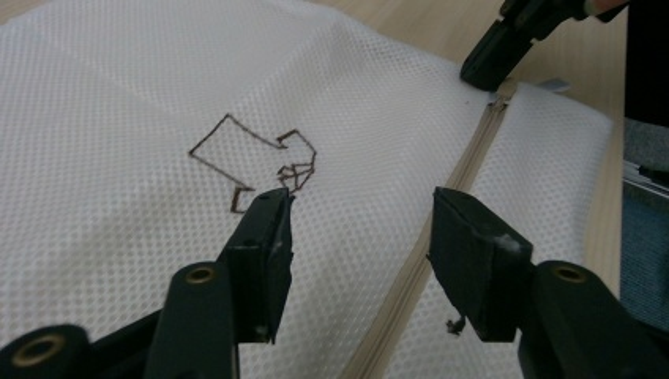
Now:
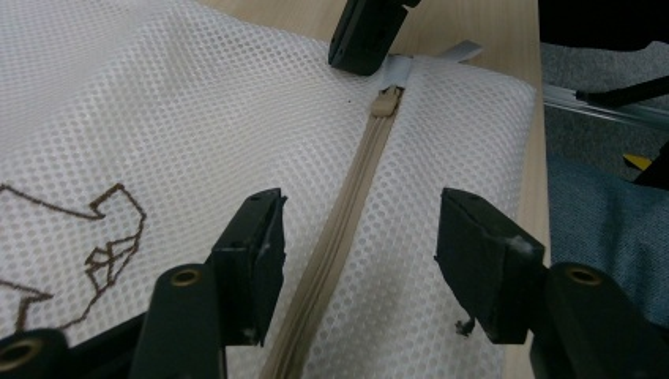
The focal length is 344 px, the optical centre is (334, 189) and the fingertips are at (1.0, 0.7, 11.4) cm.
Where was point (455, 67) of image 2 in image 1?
[549, 94]
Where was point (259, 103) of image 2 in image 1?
[395, 95]
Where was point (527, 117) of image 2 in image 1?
[603, 141]
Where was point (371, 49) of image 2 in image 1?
[500, 68]
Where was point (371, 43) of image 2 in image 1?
[500, 64]
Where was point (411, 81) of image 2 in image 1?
[513, 100]
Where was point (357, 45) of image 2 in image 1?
[488, 64]
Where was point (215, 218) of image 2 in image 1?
[365, 163]
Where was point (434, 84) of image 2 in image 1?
[532, 104]
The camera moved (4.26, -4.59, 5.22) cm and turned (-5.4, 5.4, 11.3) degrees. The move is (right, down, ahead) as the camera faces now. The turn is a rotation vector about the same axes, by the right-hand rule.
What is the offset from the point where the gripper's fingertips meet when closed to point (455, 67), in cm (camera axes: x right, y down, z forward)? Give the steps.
Match in image 1: (549, 94)
Lens distortion: small
With the camera's turn undone = (549, 94) rotated by (5.4, -5.4, -11.3) degrees = (488, 27)
Shift in y = 27 − 67 = -40 px
Pixels from centre = 27 − 189 = -162 px
Depth = (focal length × move down − pixels from centre × move ahead) / shift = (344 × (-4.59) − (-162) × 5.22) / (-40) = (-1578.96 − (-845.64)) / (-40) = -733.32 / (-40) = 18.3 cm
Right of the camera = (x − centre x) × depth / focal length = (455 − 334) × 18.3 / 344 = 6.4 cm
Down from the camera = (y − centre y) × depth / focal length = (67 − 189) × 18.3 / 344 = -6.5 cm
Offset = (right, down, depth) − fingertips = (6.4, -6.5, 18.3) − (1.0, 0.7, 11.4) = (5.4, -7.2, 6.9) cm
Is that point where the fingertips would close? no
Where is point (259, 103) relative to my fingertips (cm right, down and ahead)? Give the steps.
Match in image 1: (395, 95)
Lens distortion: small
With the camera's turn undone = (395, 95) rotated by (5.4, -5.4, -11.3) degrees = (340, 53)
Shift in x = 340 − 259 = 81 px
Pixels from centre = 340 − 334 = 6 px
Depth = (focal length × move right − pixels from centre × move ahead) / shift = (344 × 4.26 − 6 × 5.22) / 81 = (1465.44 − 31.32) / 81 = 1434.12 / 81 = 17.7 cm
Right of the camera = (x − centre x) × depth / focal length = (259 − 334) × 17.7 / 344 = -3.9 cm
Down from the camera = (y − centre y) × depth / focal length = (103 − 189) × 17.7 / 344 = -4.4 cm
Offset = (right, down, depth) − fingertips = (-3.9, -4.4, 17.7) − (1.0, 0.7, 11.4) = (-4.9, -5.1, 6.3) cm
Is that point where the fingertips would close? no
